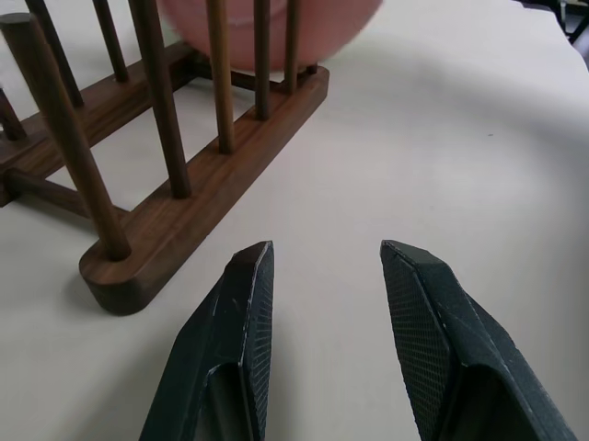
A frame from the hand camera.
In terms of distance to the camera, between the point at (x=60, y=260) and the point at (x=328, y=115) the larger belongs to the point at (x=328, y=115).
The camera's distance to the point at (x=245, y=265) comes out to 8.8 centimetres.
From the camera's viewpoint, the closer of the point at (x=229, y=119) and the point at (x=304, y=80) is the point at (x=229, y=119).
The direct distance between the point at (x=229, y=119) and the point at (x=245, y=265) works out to 10.9 centimetres.
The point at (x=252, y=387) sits 6.5 centimetres from the camera.
